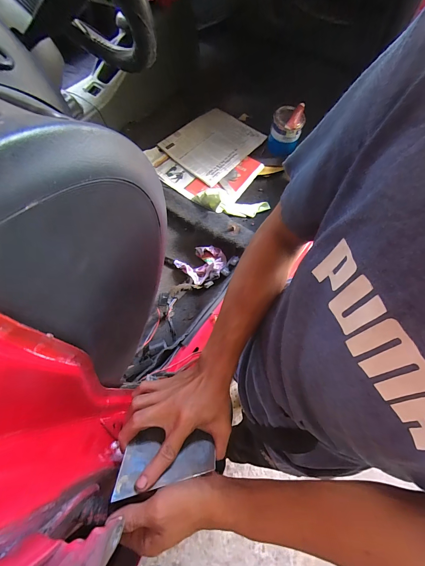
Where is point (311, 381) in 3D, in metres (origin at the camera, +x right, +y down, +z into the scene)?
(0.102, 0.102, 0.277)

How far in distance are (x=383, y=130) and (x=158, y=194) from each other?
188 mm

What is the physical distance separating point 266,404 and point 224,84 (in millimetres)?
1250

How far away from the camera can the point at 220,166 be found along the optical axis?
98.8cm

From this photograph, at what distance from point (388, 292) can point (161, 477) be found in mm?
276

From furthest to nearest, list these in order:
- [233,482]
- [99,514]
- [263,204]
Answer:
[263,204]
[233,482]
[99,514]

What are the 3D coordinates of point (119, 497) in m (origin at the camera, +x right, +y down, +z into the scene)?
(-0.089, 0.206, 0.257)

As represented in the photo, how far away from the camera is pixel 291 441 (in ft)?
1.21

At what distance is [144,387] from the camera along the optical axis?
33.3 cm

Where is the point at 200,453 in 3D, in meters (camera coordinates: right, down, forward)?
(-0.013, 0.193, 0.302)

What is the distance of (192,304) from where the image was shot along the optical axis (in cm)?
78.4

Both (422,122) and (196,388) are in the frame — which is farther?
(196,388)

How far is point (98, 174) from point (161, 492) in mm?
292

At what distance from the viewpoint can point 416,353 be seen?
7.27 inches

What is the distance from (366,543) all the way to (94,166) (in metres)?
0.37

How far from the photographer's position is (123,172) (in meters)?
0.20

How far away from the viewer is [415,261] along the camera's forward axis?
17.0cm

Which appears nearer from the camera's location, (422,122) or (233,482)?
(422,122)

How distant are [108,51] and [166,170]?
51.1 centimetres

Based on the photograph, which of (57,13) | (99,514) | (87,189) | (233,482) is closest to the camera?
(87,189)

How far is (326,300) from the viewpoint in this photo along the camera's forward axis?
25.2cm

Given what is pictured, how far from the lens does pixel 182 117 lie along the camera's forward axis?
3.280ft

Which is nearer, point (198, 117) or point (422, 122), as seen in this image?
point (422, 122)
